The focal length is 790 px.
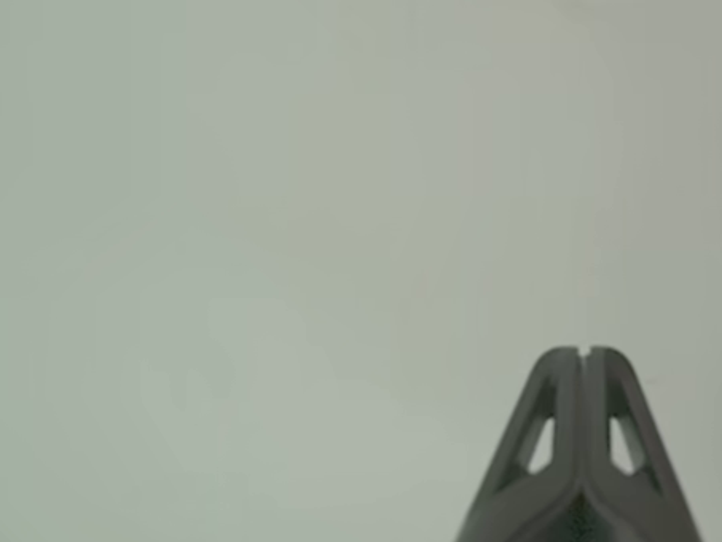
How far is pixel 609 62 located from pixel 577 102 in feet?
0.127

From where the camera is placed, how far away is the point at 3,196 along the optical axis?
2.395ft

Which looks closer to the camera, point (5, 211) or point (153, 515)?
point (5, 211)

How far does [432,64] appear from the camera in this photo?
0.608 meters

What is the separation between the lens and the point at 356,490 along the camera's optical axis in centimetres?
81.0

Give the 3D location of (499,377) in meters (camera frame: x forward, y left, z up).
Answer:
(0.718, -0.124, -0.097)

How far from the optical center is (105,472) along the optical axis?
852 mm

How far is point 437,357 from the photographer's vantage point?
72.2 centimetres

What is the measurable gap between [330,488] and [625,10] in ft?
1.750

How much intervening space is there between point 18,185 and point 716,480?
673mm

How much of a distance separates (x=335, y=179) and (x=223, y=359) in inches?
8.24

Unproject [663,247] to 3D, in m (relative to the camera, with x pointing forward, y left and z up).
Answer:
(0.629, -0.251, 0.022)

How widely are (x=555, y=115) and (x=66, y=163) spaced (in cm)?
38.6

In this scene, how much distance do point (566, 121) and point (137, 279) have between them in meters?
0.388

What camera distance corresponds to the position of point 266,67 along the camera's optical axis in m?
0.637

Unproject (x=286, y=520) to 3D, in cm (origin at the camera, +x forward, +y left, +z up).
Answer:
(84.5, 7.5, -25.7)

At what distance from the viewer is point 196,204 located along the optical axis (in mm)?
700

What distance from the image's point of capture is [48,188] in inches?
28.34

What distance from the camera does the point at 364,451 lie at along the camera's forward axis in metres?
0.787
